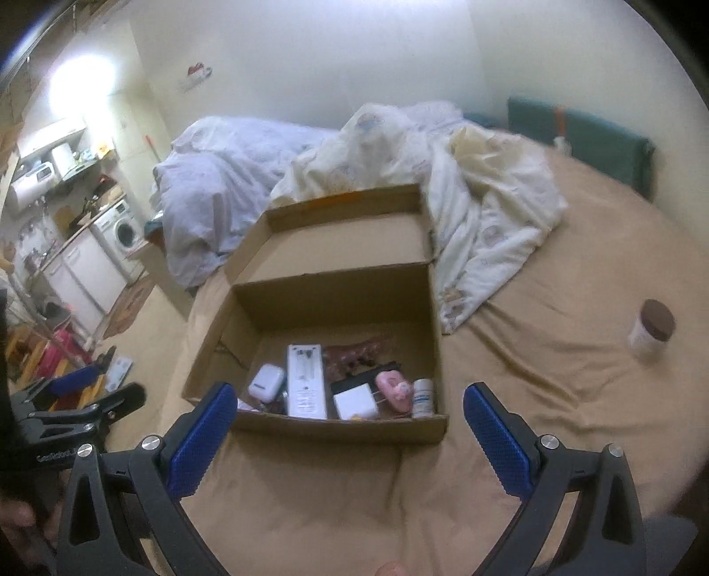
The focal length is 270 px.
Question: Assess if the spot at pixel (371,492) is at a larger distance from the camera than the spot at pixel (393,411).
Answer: Nope.

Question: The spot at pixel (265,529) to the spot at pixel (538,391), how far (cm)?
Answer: 34.1

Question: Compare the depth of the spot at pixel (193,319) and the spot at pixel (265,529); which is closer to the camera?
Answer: spot at pixel (265,529)

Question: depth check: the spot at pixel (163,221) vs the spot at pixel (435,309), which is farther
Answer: spot at pixel (163,221)

